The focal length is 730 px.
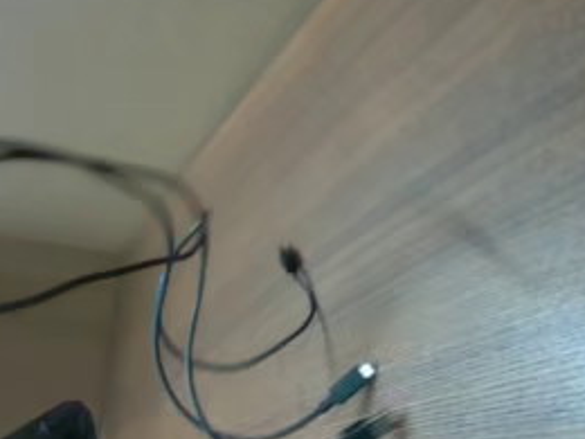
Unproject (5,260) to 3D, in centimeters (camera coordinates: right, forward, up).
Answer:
(-41.0, 112.2, -5.6)

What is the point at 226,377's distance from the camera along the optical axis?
0.665 m

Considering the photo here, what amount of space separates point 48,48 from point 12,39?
0.031 metres

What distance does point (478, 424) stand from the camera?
345 millimetres

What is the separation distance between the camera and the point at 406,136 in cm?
44.8

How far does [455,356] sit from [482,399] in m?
0.030

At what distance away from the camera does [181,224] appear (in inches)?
35.01

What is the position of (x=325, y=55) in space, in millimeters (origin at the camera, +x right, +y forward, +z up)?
(27, 583, 132)

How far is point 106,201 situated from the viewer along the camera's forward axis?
1.005m

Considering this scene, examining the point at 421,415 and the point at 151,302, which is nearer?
the point at 421,415

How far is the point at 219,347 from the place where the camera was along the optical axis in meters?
0.690

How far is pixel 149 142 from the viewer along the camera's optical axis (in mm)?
860

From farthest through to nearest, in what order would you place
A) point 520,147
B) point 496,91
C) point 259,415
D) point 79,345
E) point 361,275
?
point 79,345
point 259,415
point 361,275
point 496,91
point 520,147

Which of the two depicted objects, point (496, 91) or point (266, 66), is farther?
point (266, 66)

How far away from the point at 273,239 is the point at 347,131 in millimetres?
137

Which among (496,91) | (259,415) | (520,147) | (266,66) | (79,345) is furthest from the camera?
(79,345)

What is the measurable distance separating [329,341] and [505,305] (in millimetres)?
178

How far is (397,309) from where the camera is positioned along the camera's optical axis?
1.396 ft

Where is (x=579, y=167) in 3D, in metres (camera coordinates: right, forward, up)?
(0.126, 0.308, 0.023)

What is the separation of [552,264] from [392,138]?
0.564 feet

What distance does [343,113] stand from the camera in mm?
535

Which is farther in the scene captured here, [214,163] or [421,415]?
[214,163]

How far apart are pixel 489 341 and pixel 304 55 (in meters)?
0.352
